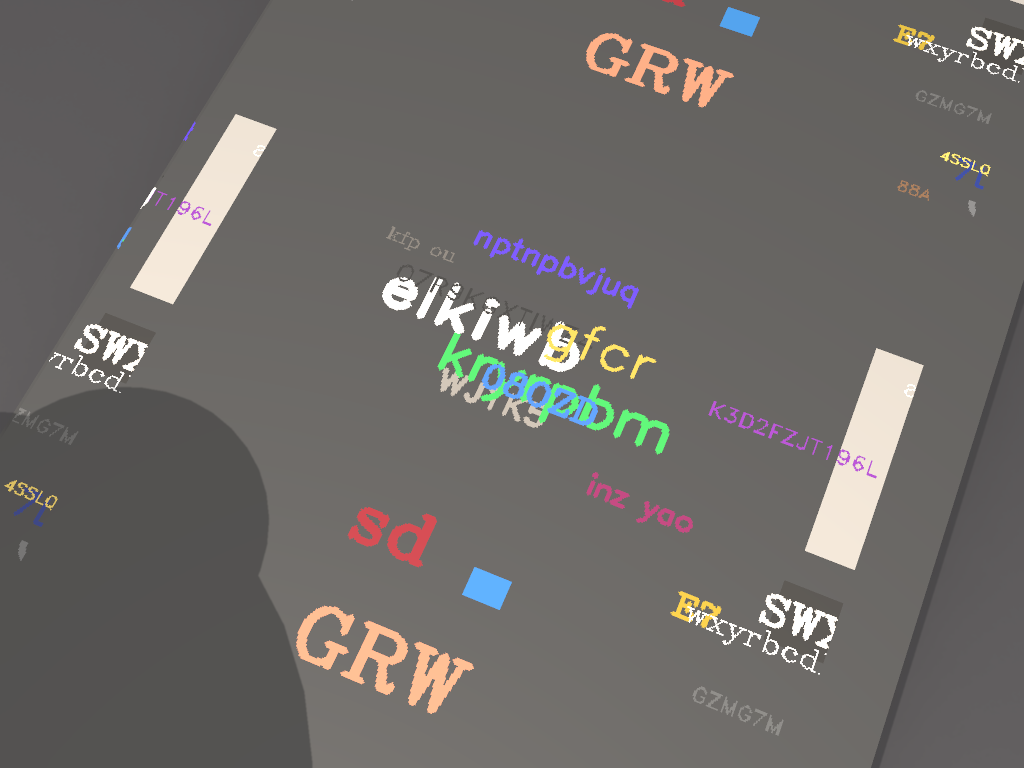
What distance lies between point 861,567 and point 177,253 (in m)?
0.12

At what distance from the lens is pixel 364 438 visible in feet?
0.80

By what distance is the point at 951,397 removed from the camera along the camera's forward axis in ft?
0.82

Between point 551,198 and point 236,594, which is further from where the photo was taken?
point 551,198

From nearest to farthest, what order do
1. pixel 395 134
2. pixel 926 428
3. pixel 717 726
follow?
pixel 717 726, pixel 926 428, pixel 395 134

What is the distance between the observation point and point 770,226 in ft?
0.86

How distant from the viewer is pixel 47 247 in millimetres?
273

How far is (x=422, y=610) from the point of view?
0.23 meters

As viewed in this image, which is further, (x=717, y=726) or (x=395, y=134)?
(x=395, y=134)

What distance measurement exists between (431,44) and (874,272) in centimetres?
9.0

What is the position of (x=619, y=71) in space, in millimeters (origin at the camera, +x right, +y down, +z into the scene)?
(19, -57, 277)

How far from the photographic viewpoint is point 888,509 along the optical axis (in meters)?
0.24

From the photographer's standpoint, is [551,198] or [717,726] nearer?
[717,726]

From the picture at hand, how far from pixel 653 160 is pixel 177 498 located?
0.329 ft

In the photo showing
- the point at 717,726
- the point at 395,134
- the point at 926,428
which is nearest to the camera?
the point at 717,726

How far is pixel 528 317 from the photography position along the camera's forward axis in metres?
0.25

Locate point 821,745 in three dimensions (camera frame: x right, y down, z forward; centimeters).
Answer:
(4.5, 5.3, 22.4)

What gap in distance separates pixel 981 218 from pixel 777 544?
7.2cm

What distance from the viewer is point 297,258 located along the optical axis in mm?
259

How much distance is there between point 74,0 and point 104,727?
0.482ft

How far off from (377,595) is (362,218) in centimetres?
6.7

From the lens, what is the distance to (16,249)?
0.894 feet

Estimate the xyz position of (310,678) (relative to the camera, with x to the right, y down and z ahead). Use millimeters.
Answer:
(-30, 44, 227)
